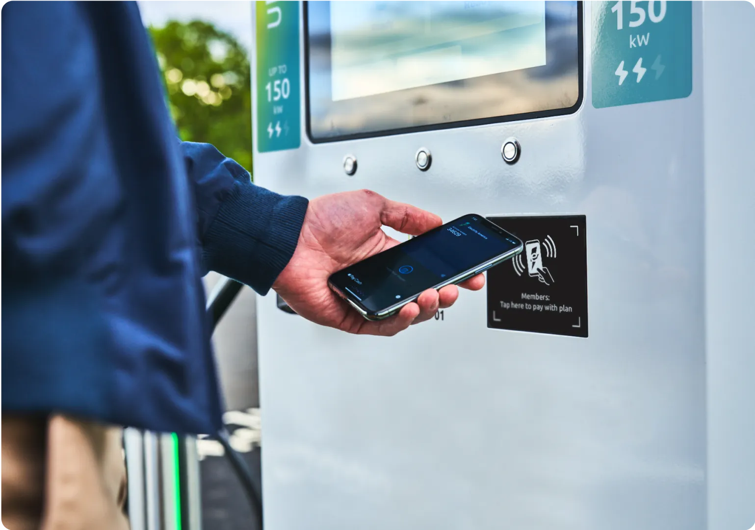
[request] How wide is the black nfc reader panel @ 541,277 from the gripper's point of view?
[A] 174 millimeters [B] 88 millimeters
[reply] B
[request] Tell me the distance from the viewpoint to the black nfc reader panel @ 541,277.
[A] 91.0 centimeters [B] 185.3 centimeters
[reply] A
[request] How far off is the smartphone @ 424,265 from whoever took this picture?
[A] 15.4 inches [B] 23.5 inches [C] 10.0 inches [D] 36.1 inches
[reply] D
